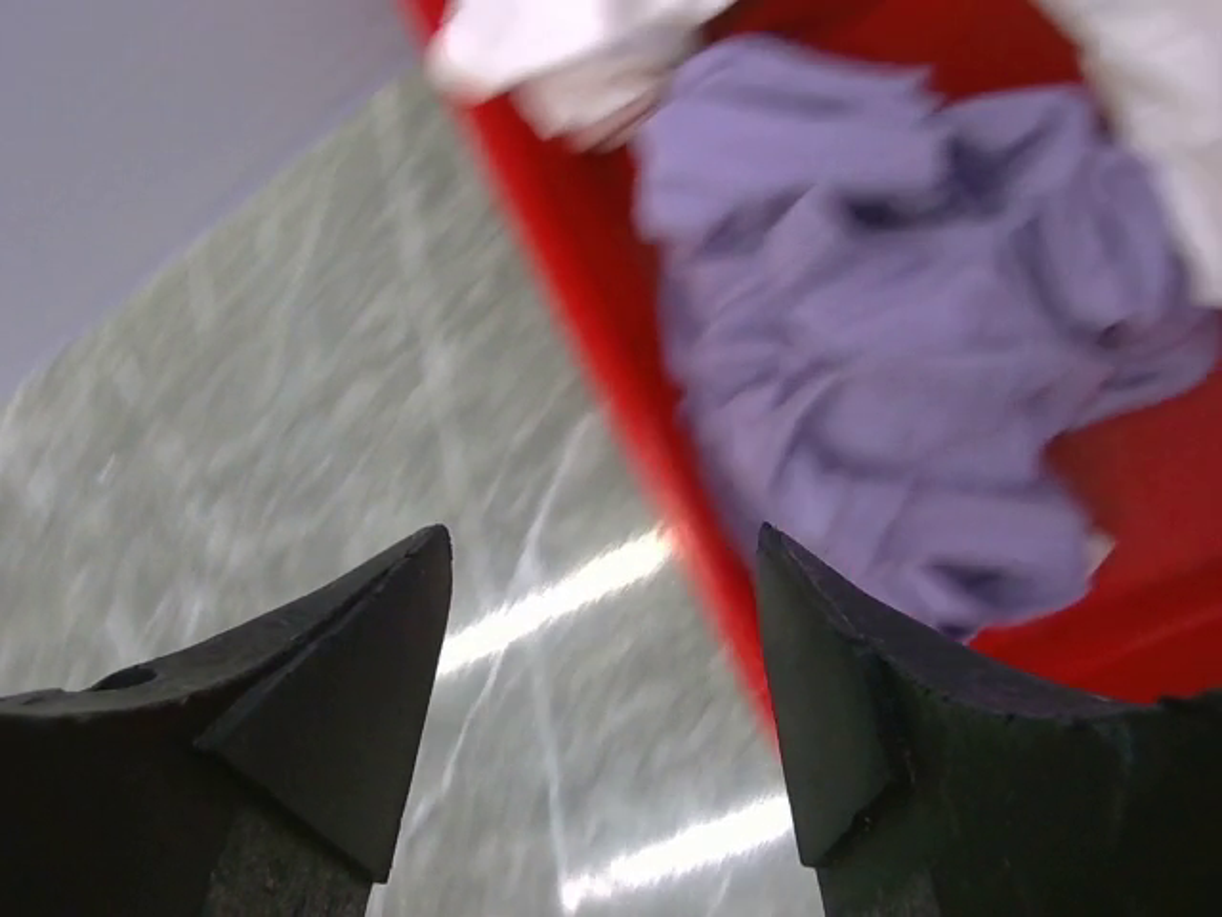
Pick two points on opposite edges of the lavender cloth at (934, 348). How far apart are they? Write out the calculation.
True size ≈ 20.2 cm
Endpoints: (660, 304), (1186, 389)
Apparent size = √((1186 − 660)² + (389 − 304)²) = 533 px
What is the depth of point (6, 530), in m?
0.491
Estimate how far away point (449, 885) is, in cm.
38.2
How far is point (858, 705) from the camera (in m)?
0.083
